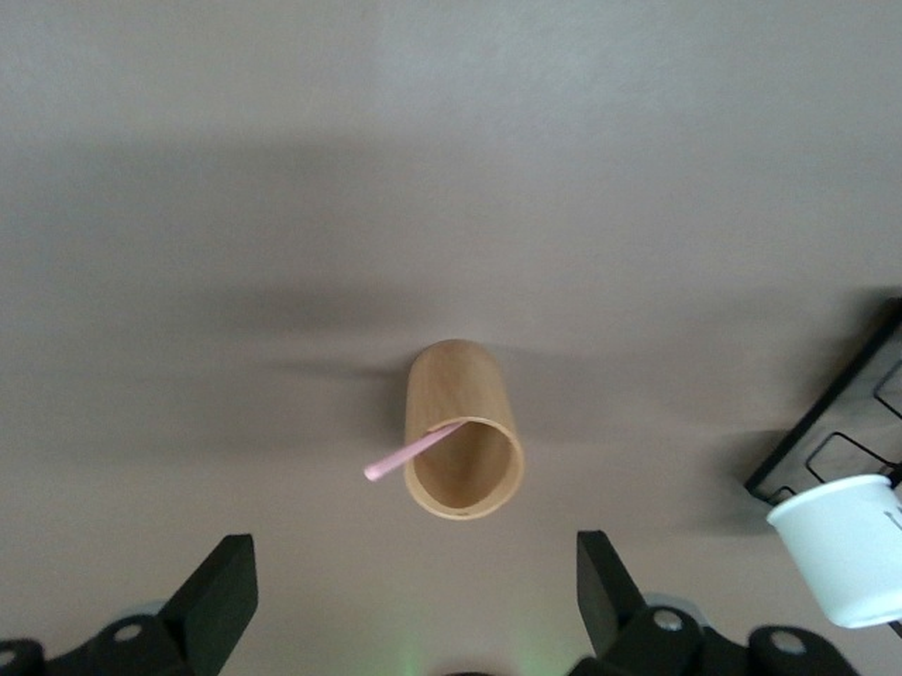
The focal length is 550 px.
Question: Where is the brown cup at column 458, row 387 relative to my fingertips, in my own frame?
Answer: Right: 1.6 centimeters, up: 0.2 centimeters, forward: 21.7 centimeters

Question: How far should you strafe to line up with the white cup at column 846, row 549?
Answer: Right: 29.7 centimeters

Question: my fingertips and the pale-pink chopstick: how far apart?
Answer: 17.2 centimeters

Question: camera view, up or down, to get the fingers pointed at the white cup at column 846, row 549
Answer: Down

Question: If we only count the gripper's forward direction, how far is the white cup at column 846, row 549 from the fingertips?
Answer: 21.3 centimeters

